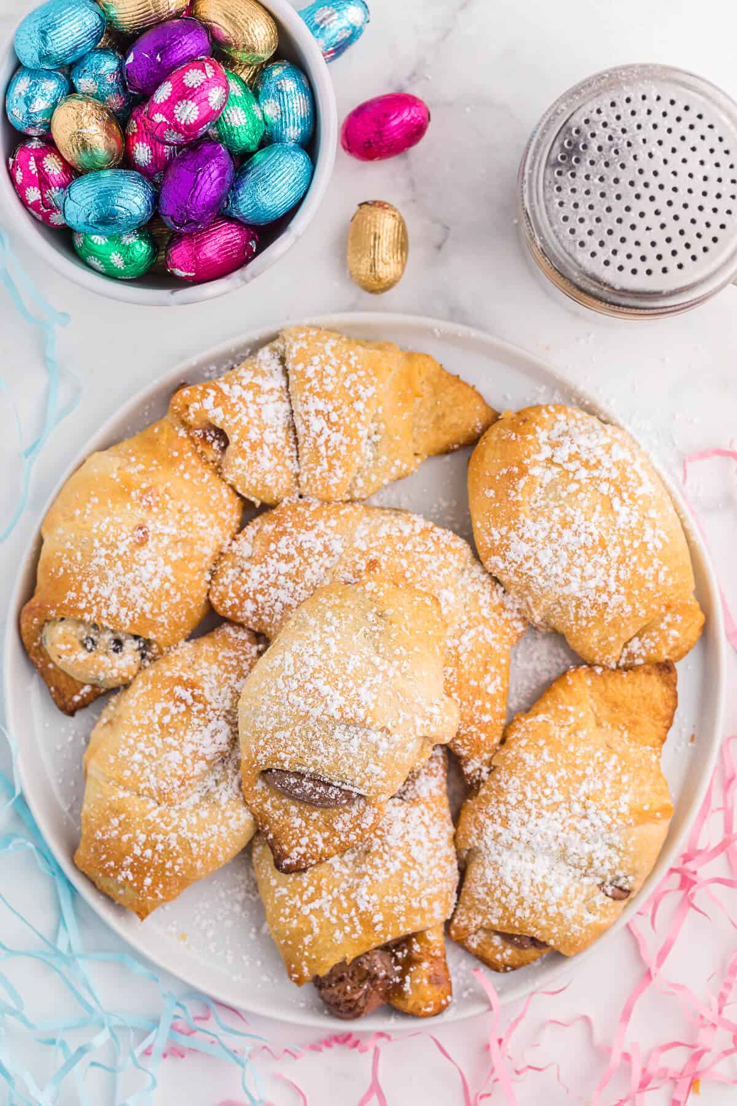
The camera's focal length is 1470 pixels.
1. Could you tell me how long the purple foil chocolate egg near (196,186) is in the real world (cm)? Digits only.
3.1
2. Check the length of the gold foil chocolate egg near (377,246). Give it in cm. Digits only.
3.2
3. How far does the pink foil chocolate egg near (211,250) extend at its longest (cm)? Digits only.
3.1
4. Depth estimate for the purple foil chocolate egg near (196,186), please. Give it in cm. Digits only.
46.2
5. Please work out how wide the crescent roll near (327,417) is. Give it in cm. Digits only.
5.7
6. how far between the gold foil chocolate egg near (377,246) and the crescent roll near (327,417)
Give it in cm. Digits only.
6.2
